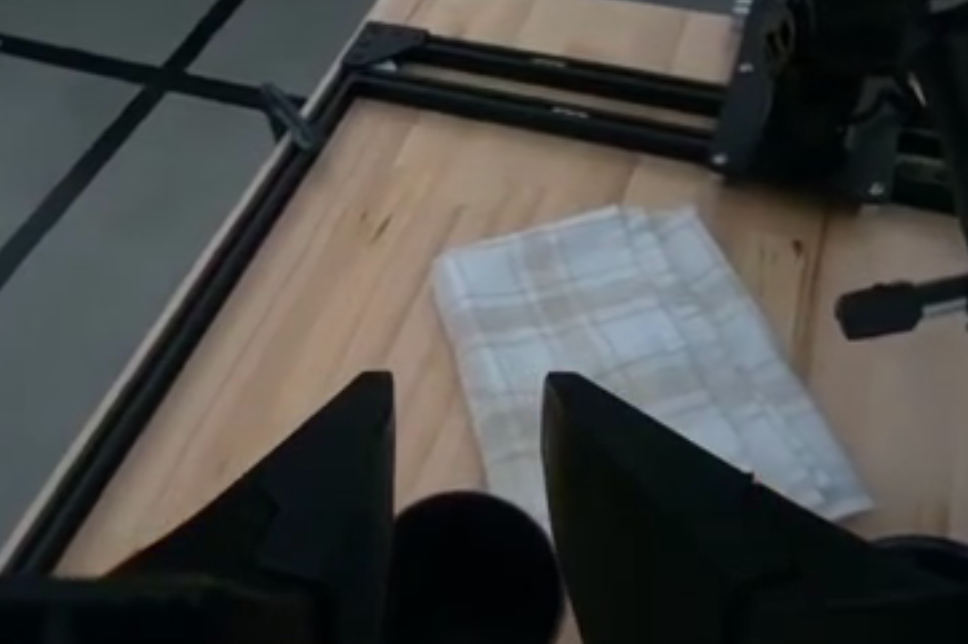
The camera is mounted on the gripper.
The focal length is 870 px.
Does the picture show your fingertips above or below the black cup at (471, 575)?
The fingertips appear above the black cup at (471, 575) in the picture.

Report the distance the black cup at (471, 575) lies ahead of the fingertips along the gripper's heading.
Roughly 20.2 centimetres ahead of the tips.

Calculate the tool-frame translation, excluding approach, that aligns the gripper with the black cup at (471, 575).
Shift 1.8 centimetres to the right and 18.9 centimetres down.

